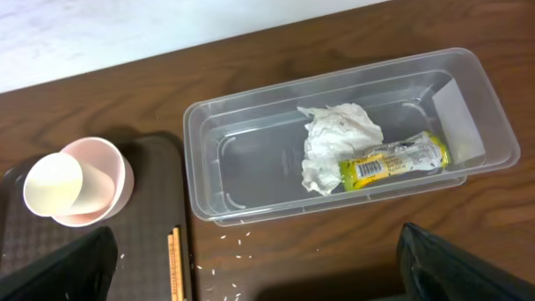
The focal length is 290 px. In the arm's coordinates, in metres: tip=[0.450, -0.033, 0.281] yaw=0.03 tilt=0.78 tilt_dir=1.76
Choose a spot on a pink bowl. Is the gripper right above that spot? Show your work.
Pink bowl: pixel (93, 150)
Going straight down, the gripper lands at: (285, 247)
Offset right in the image: about -0.263 m
Offset up in the image: about 0.126 m
Image right, in the arm's axes = (cos(yaw), sin(yaw)) = (cos(0.03), sin(0.03)) = (1.000, 0.030)
Image up, in the arm's axes = (-sin(yaw), cos(yaw)) = (-0.030, 1.000)
Move = offset right * image right + offset up * image up = -0.263 * (1.000, 0.030) + 0.126 * (-0.030, 1.000) = (-0.267, 0.118) m
New position = tip + move = (0.450, -0.033) + (-0.267, 0.118) = (0.183, 0.085) m
Distance to move = sqrt((-0.267)^2 + 0.118^2) = 0.292 m
Lined up (within 0.02 m)? 0.292 >= 0.02, so no
